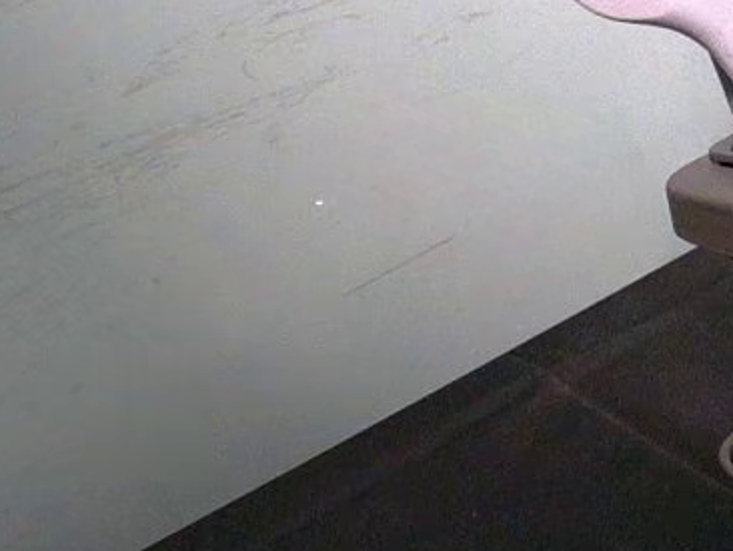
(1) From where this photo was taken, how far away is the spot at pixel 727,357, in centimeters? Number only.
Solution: 38.5
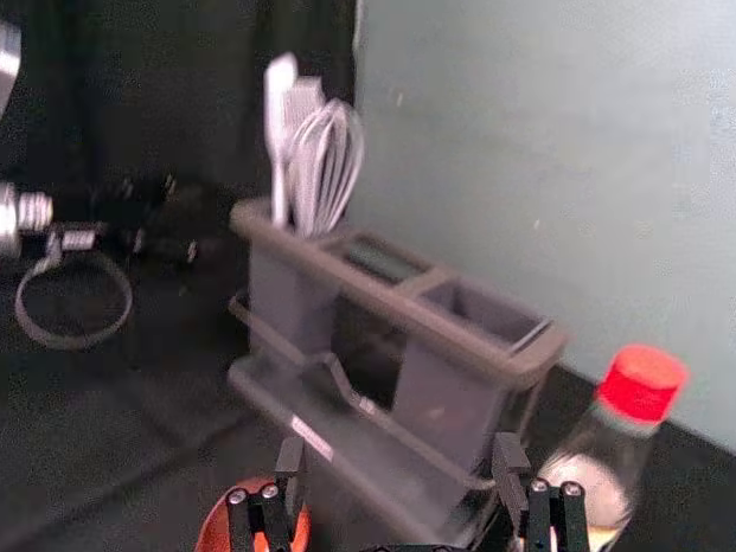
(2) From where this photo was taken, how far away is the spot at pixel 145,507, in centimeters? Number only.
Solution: 30.2
